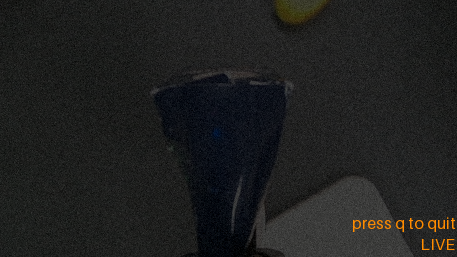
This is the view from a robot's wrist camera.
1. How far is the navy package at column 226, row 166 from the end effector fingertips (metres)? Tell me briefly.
0.070 meters, roughly.
